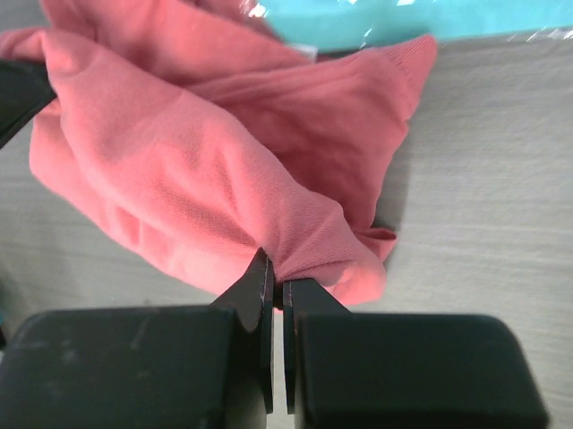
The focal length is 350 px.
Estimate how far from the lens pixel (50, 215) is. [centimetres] From the lens, pixel (50, 215) is about 35.7 centimetres away.
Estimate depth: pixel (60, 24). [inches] Pixel (60, 24) sits 8.6 inches from the camera.
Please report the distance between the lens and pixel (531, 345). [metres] From the viewpoint of this photo, pixel (531, 345) is 0.217 metres away.
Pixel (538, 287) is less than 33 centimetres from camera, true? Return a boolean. True
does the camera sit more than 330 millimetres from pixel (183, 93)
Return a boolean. False
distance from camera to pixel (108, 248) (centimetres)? The distance between the lens and pixel (108, 248) is 34.2 centimetres.
